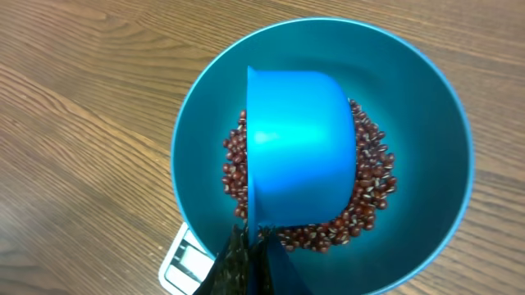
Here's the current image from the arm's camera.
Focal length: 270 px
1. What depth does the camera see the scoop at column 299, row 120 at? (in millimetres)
Approx. 107 mm.
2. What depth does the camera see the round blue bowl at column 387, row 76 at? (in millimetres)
Approx. 182 mm.
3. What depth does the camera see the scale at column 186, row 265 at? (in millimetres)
Approx. 227 mm.
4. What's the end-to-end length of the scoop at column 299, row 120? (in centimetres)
Approx. 7.0 cm.
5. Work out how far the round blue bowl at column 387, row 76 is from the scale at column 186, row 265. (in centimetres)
Approx. 21.8 cm.
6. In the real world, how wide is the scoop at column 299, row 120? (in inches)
Approx. 1.8 in.
